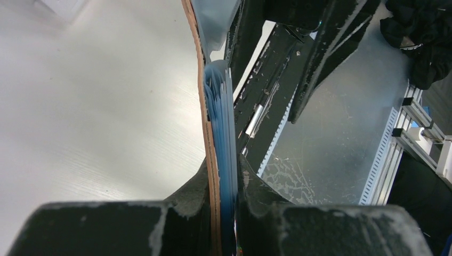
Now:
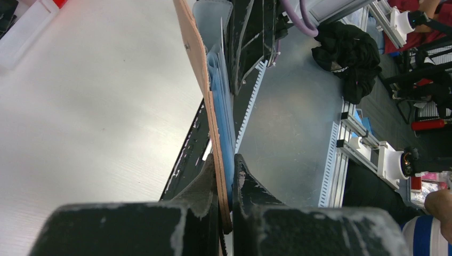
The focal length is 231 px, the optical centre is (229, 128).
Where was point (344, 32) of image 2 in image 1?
[427, 0]
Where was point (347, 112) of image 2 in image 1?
[411, 98]
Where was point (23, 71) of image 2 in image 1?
[79, 26]
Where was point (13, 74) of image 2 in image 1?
[71, 28]
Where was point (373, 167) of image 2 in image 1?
[432, 163]
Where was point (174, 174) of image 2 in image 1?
hidden
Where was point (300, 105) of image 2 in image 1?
[357, 85]
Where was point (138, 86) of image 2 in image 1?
[187, 49]
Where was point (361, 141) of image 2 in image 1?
[421, 132]
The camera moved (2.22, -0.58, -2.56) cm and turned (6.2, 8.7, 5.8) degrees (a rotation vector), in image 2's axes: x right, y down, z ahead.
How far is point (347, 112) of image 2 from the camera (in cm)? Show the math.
Match in image 1: (411, 98)
Lens distortion: small
Corrected for the turn = (411, 98) rotated by (-6.2, -8.7, -5.8) degrees = (356, 110)
Shift in x = 356 − 347 = 9 px, too small to triangulate
Depth by eye ≈ 82.6 cm
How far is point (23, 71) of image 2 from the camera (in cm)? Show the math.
Match in image 1: (79, 26)
Lens distortion: small
Corrected for the turn = (79, 26) rotated by (-6.2, -8.7, -5.8) degrees = (21, 63)
Shift in y = 63 − 71 = -8 px, too small to triangulate
Depth by eye ≈ 34.1 cm
